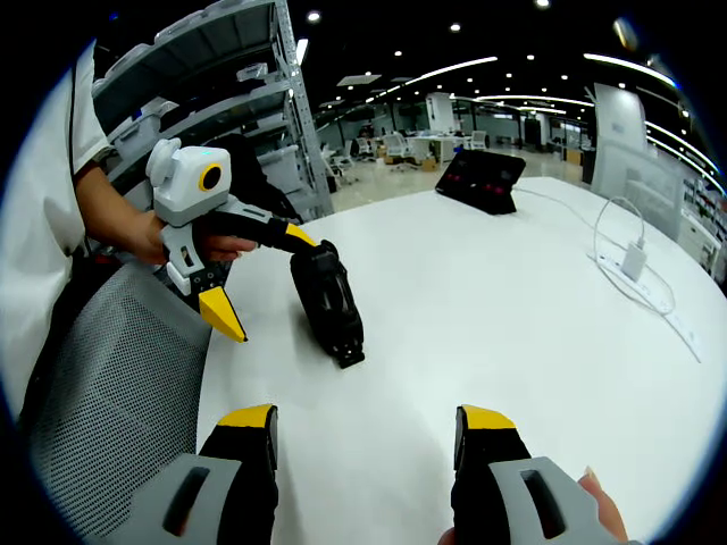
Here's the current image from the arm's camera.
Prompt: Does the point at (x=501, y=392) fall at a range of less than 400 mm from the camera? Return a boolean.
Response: true

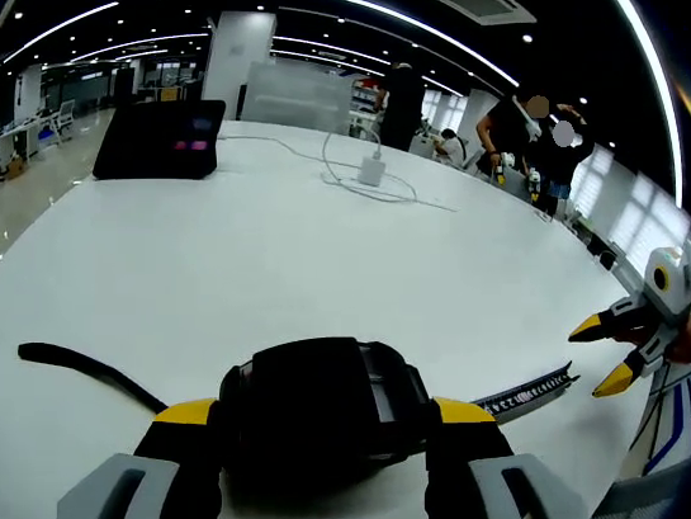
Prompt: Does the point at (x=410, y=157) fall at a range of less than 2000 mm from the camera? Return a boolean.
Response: true

